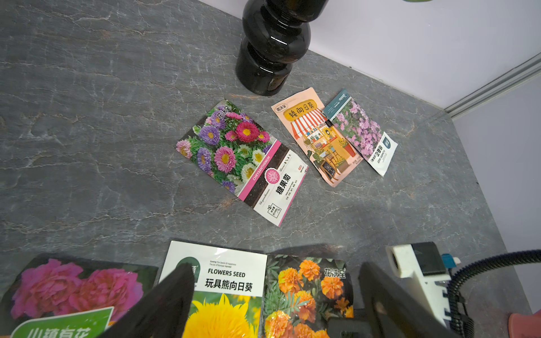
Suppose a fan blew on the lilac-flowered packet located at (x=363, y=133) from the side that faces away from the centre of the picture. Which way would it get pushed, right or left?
left
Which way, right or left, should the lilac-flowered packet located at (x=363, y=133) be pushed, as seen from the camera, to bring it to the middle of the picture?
left
